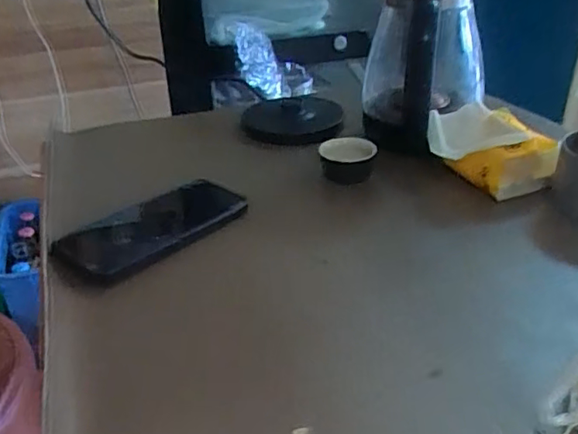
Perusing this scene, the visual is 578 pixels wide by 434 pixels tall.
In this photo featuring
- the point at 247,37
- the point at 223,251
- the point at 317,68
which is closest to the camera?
the point at 223,251

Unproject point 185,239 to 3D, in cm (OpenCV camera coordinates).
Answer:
(-8.9, 1.9, 49.2)

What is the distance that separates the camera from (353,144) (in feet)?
2.000

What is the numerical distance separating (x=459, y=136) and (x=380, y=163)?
83 millimetres

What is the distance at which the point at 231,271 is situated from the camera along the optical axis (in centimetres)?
47.2

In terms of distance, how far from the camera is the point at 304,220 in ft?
1.712

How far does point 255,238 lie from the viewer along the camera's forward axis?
0.494 meters

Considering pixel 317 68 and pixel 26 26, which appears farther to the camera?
pixel 317 68

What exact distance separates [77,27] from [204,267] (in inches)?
27.85

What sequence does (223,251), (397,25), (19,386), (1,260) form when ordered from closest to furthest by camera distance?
1. (223,251)
2. (397,25)
3. (19,386)
4. (1,260)

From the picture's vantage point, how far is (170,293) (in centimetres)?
45.7

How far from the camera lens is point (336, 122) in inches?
28.10

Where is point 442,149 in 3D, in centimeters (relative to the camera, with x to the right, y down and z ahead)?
(15.3, -6.7, 56.9)

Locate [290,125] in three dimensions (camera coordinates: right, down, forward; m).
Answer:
(0.001, -0.114, 0.709)

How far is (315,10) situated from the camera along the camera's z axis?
4.491 ft

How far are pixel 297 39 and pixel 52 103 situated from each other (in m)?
0.607

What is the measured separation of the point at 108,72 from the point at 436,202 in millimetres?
767

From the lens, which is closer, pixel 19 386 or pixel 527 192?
pixel 527 192

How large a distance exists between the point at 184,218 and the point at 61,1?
2.138ft

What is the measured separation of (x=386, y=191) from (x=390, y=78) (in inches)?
9.16

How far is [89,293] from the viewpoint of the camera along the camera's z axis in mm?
446

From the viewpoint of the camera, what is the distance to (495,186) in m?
0.544

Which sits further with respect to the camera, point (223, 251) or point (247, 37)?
point (247, 37)
